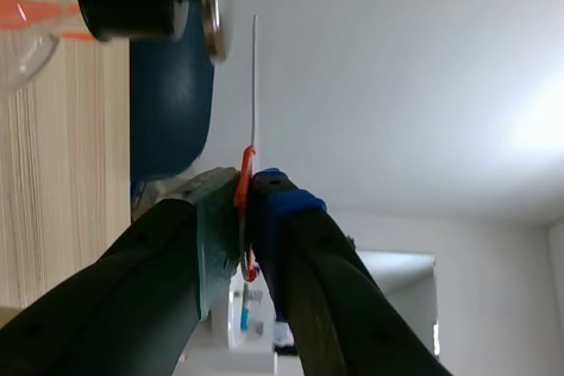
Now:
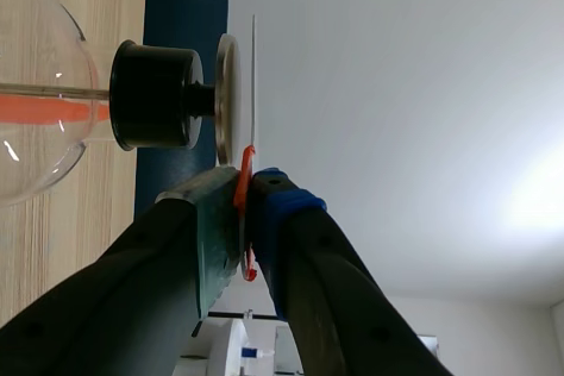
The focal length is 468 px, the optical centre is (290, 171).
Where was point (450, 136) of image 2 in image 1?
[457, 54]
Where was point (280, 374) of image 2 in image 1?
hidden
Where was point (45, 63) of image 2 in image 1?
out of view
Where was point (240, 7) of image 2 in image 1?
out of view
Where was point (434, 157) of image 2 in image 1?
[440, 77]
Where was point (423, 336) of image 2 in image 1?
[420, 254]
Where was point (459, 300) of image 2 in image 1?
[457, 220]
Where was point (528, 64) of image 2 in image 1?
out of view
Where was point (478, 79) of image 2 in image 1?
out of view
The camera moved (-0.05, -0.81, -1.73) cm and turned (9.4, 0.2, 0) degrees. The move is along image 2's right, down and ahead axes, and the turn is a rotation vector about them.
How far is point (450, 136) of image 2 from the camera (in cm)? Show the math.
In image 1: (457, 54)
Lens distortion: small
Corrected for the turn = (457, 54) rotated by (-9.4, -0.2, 0) degrees = (451, 133)
Shift in y = 133 - 136 = -3 px, too small to triangulate
Estimated depth: about 138.0 cm
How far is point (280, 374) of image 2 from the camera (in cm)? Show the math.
In image 1: hidden, so can't triangulate
Estimated depth: about 254.7 cm
